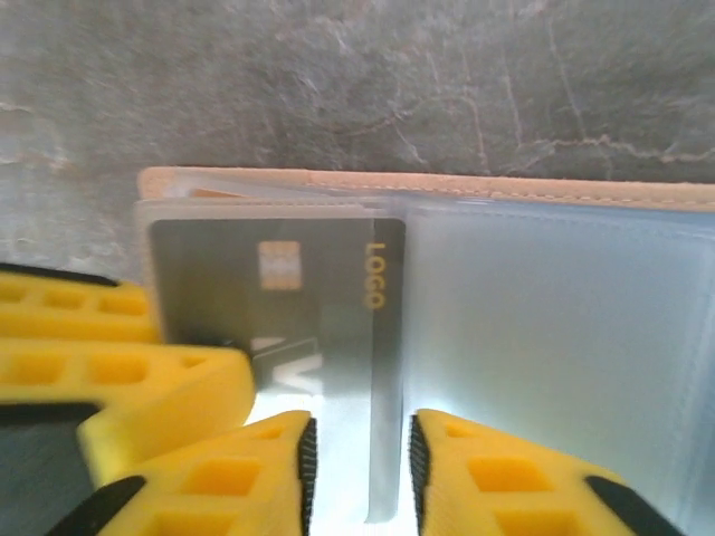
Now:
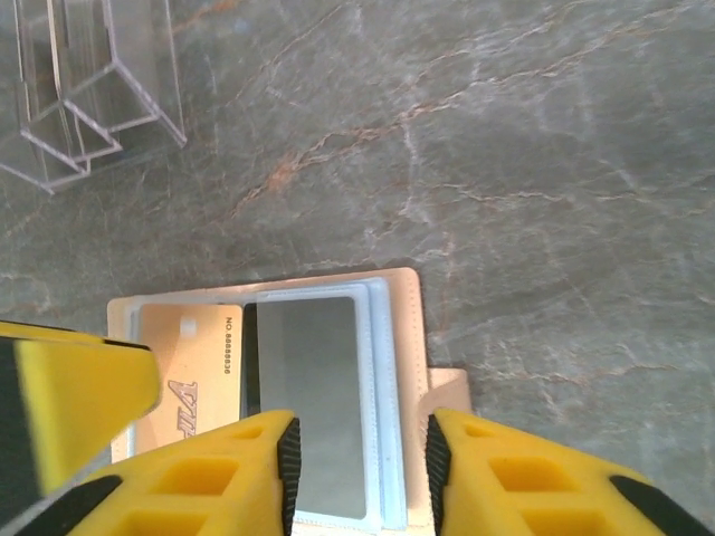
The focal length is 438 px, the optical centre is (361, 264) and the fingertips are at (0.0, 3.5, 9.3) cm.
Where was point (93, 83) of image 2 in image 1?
out of view
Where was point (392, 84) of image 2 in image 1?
out of view
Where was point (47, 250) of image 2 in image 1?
[42, 66]
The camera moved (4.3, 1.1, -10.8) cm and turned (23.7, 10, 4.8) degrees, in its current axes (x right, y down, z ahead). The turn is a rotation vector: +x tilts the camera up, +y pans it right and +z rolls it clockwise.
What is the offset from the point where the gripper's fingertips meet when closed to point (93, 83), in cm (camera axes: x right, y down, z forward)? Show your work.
Match in image 1: out of view, so can't triangulate
Depth by eye ≈ 16.5 cm
Right of the camera ≈ -10.3 cm
Down from the camera ≈ -6.9 cm
From the fingertips = (right, down, depth) - fingertips = (-10.3, -6.9, 16.5) - (0.0, 3.5, 9.3) = (-10.3, -10.4, 7.2) cm
If I closed now, would that point be between the fingertips? no
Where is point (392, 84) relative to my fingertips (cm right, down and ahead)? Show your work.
Match in image 1: out of view, so can't triangulate
Depth by eye ≈ 19.2 cm
Right of the camera = (x - centre x) · depth / focal length = (392 - 361) · 19.2 / 438 = 1.4 cm
Down from the camera = (y - centre y) · depth / focal length = (84 - 264) · 19.2 / 438 = -7.9 cm
From the fingertips = (right, down, depth) - fingertips = (1.4, -7.9, 19.2) - (0.0, 3.5, 9.3) = (1.4, -11.4, 9.9) cm
If I closed now, would that point be between the fingertips? no
